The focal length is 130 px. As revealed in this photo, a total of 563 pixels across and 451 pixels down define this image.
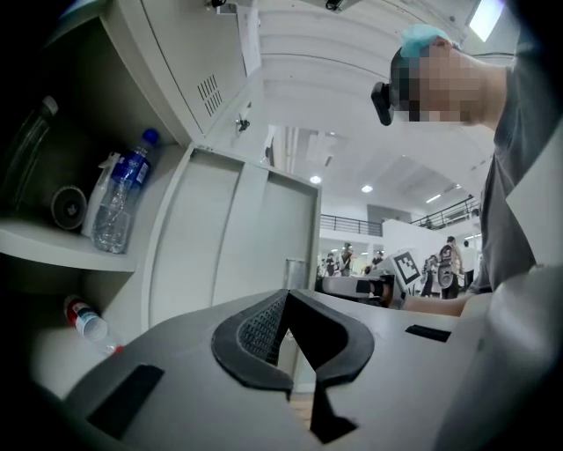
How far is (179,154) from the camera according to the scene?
0.184m

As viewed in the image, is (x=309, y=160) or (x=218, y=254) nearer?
(x=218, y=254)

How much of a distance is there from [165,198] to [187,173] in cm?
5.7

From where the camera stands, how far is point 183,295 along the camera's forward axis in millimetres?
144

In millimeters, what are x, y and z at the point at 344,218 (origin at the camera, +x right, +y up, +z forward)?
(2841, 358, 6102)

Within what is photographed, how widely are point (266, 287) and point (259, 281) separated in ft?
0.047

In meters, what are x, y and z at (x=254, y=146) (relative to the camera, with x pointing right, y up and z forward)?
(-0.121, 0.311, 0.475)

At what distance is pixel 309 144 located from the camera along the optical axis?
3.839m

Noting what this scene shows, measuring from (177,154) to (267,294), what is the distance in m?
0.270

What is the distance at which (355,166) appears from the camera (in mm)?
4009

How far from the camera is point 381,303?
17.3 cm

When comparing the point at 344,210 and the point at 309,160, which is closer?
the point at 309,160

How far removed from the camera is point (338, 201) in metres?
6.131

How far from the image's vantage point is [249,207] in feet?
0.652

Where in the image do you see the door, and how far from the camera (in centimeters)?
[237,237], 18.2 centimeters

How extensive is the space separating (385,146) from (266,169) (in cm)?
204.6

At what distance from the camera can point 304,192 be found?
0.257 meters

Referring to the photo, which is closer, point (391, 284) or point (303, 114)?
point (391, 284)
